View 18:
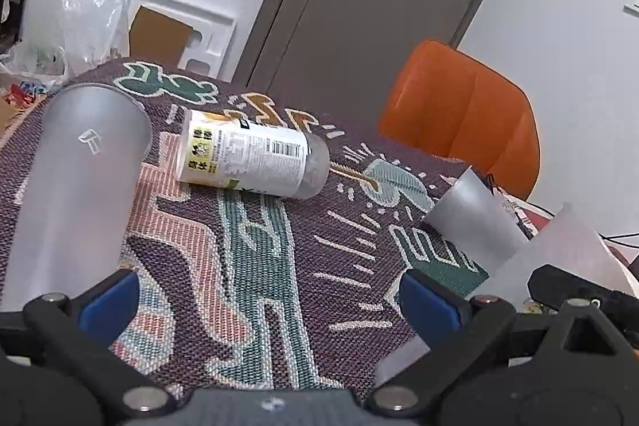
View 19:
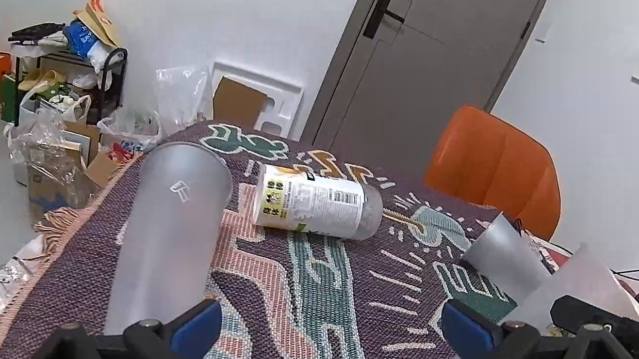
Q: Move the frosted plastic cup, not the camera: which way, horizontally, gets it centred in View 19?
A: right
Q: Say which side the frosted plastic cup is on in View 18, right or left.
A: left
